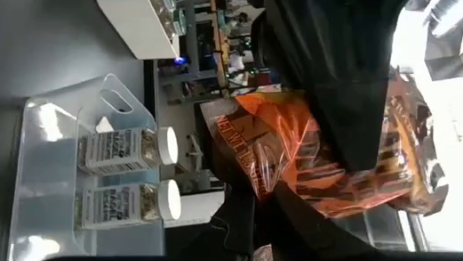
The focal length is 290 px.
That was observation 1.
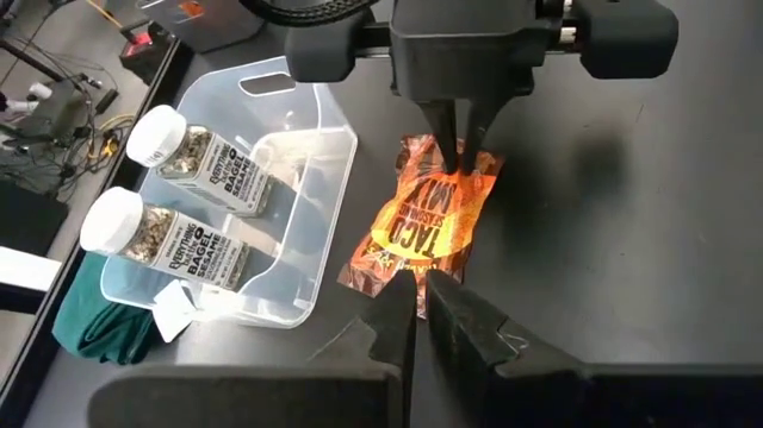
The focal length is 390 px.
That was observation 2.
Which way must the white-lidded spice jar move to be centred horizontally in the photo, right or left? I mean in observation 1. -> right
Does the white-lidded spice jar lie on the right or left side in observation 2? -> left
